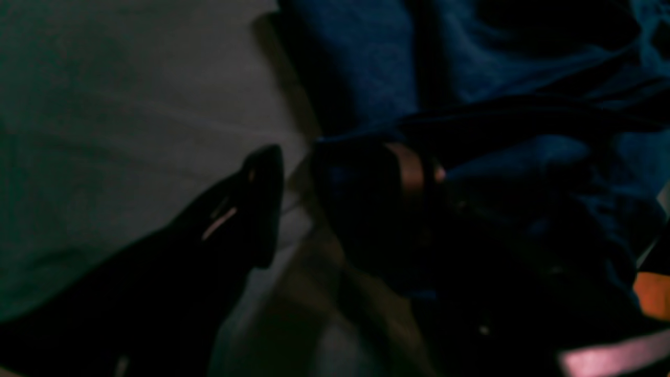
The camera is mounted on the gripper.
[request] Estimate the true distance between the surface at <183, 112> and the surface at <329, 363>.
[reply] 12.5 cm.
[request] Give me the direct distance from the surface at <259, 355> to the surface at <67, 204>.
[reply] 9.3 cm.
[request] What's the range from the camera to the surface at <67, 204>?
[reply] 10.1 cm.
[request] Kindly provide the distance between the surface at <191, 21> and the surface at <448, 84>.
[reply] 10.5 cm.
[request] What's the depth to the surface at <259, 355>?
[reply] 12.1 cm.
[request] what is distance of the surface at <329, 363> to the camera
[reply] 13.0 cm.
